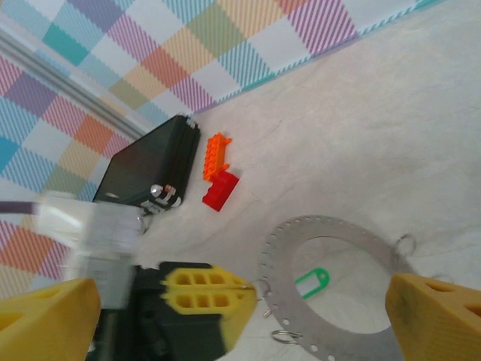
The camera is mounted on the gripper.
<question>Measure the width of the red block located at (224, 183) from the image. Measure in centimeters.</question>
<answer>It measures about 3.3 centimeters.</answer>
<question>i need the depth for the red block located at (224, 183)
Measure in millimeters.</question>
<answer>Maybe 472 millimeters.</answer>
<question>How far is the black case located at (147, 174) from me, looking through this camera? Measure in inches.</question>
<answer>Estimated at 22.5 inches.</answer>
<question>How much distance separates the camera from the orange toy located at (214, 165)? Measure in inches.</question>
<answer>It's roughly 20.5 inches from the lens.</answer>
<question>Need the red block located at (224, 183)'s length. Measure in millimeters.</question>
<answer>I make the red block located at (224, 183) about 62 millimeters.</answer>
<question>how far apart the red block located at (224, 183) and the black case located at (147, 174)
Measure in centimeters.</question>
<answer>Roughly 18.4 centimeters in a straight line.</answer>
